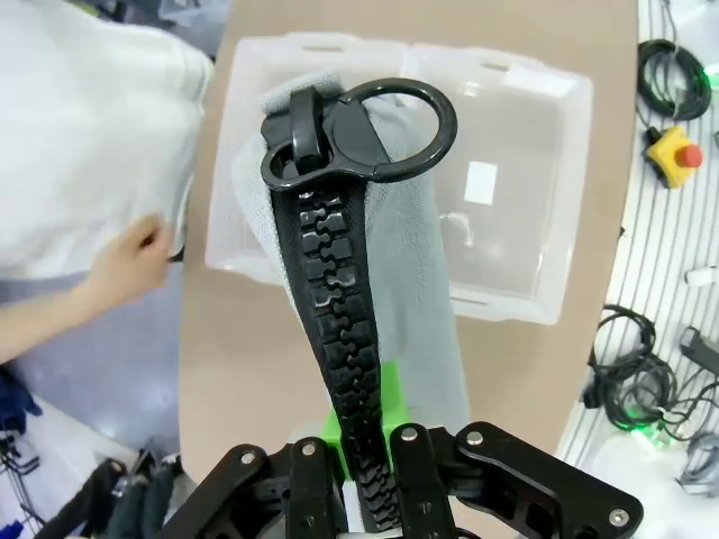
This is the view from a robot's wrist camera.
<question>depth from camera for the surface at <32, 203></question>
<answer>34.8 cm</answer>
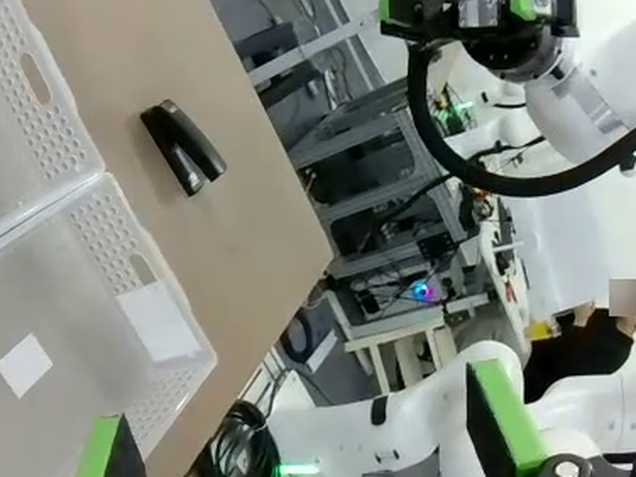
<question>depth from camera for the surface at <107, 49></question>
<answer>67.9 cm</answer>
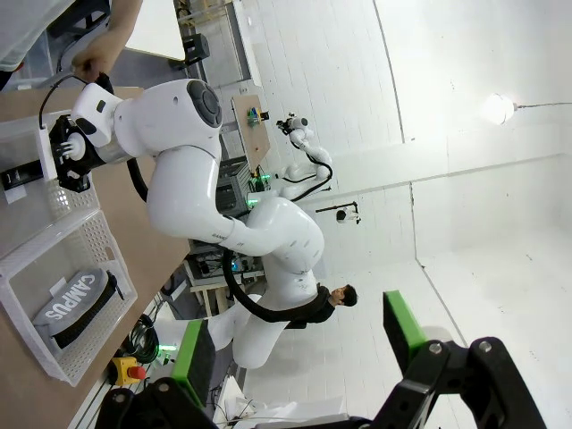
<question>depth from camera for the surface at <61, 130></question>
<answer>34.9 cm</answer>
